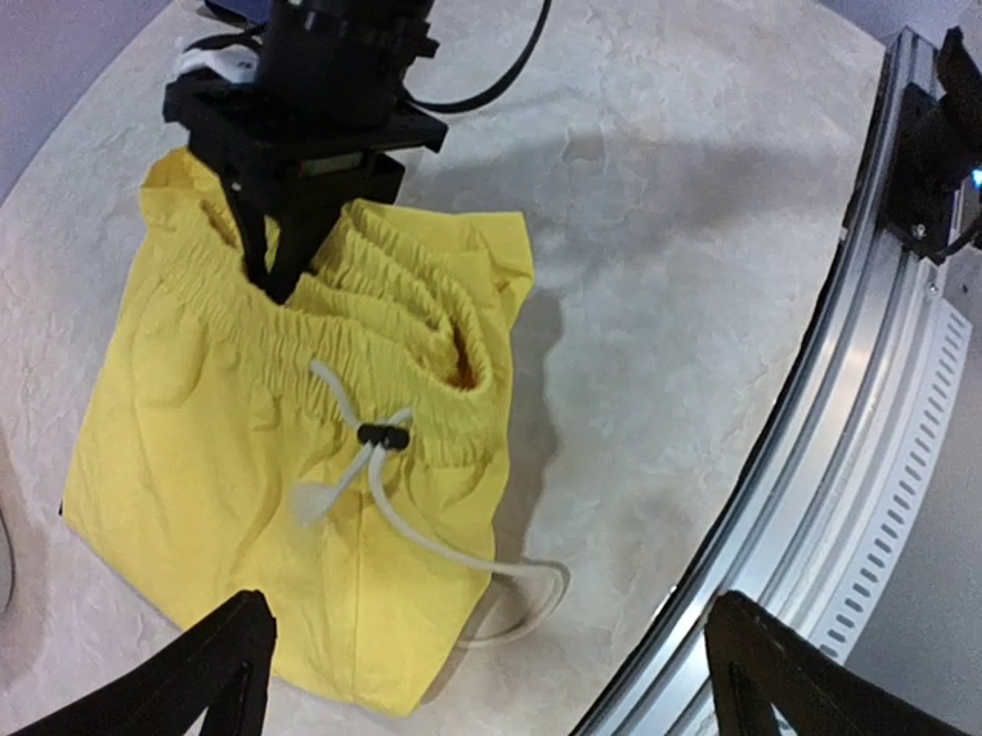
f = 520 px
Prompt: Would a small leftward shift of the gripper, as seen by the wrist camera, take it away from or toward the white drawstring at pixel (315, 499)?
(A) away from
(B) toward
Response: B

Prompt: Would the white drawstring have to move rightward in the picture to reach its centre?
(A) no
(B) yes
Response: B

